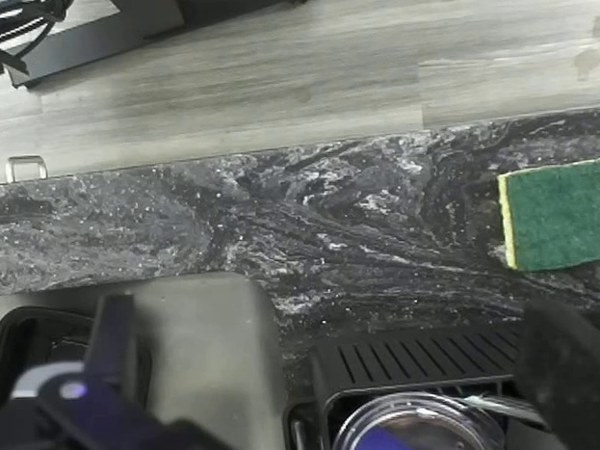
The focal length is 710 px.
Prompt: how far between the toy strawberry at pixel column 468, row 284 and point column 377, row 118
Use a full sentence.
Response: There isn't a toy strawberry in this view.

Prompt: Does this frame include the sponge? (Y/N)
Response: Y

